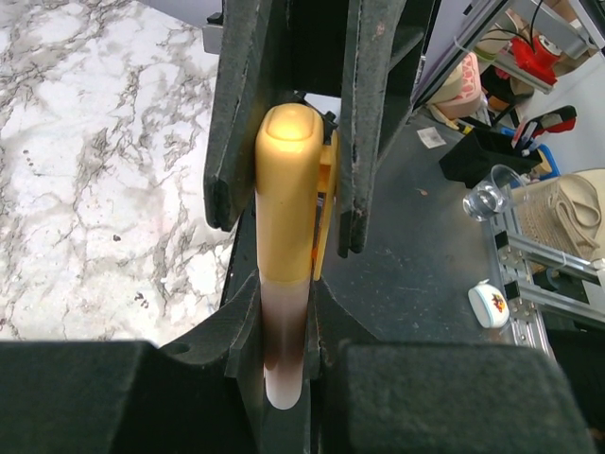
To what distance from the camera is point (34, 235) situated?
1.354 feet

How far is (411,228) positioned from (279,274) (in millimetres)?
604

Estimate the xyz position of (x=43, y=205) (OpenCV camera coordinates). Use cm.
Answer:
(-30.8, -3.1, 43.1)

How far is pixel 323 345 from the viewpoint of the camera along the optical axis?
0.076m

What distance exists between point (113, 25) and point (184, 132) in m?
0.236

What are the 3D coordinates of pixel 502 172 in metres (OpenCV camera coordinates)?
(0.378, -0.113, 0.707)

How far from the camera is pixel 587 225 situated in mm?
1222

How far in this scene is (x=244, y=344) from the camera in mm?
78

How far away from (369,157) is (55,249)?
1.502ft

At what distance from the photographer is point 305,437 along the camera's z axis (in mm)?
430

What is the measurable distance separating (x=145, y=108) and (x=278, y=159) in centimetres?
55.8

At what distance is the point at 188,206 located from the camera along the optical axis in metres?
0.508

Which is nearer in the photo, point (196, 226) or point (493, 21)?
point (196, 226)

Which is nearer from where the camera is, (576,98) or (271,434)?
(271,434)

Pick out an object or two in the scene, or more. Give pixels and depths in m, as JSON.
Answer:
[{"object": "pale pen", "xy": [284, 364], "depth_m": 0.123}, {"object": "yellow cap", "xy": [288, 189], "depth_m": 0.083}]

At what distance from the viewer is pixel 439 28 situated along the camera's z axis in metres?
0.684

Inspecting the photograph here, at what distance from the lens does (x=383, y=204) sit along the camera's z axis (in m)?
0.667

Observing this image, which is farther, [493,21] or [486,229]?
[486,229]
